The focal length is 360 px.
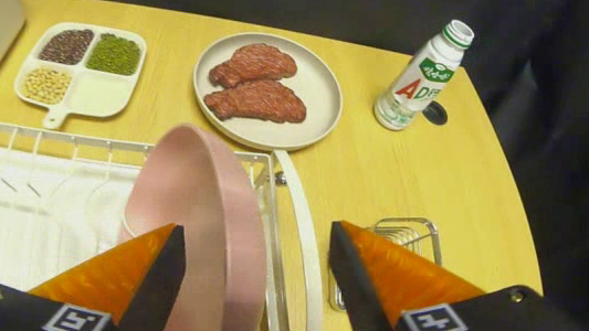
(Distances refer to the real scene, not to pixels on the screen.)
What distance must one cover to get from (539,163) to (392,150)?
0.505m

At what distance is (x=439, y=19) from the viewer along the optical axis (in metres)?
0.560

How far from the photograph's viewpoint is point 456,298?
9.4 centimetres

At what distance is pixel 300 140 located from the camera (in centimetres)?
43.2

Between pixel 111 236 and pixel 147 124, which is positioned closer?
pixel 111 236

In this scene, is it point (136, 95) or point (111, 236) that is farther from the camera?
point (136, 95)

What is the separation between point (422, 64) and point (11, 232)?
0.501 metres

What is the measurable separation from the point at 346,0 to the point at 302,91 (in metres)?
0.200

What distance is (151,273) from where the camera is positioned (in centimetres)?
10.8

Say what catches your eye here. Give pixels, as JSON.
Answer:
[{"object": "pink plate", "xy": [198, 216]}]

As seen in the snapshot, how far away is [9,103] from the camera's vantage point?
0.344 meters

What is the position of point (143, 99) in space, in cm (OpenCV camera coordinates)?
(-18.5, -8.7, 40.9)

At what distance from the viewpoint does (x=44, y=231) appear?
29.2cm

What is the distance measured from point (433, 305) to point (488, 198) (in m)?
0.458

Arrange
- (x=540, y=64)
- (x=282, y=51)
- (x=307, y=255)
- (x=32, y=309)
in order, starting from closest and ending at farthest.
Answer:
(x=32, y=309)
(x=307, y=255)
(x=282, y=51)
(x=540, y=64)

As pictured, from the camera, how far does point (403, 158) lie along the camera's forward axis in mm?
477

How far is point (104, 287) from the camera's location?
0.312 feet

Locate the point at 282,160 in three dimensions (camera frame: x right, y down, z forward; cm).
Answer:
(-1.0, -0.5, 30.6)
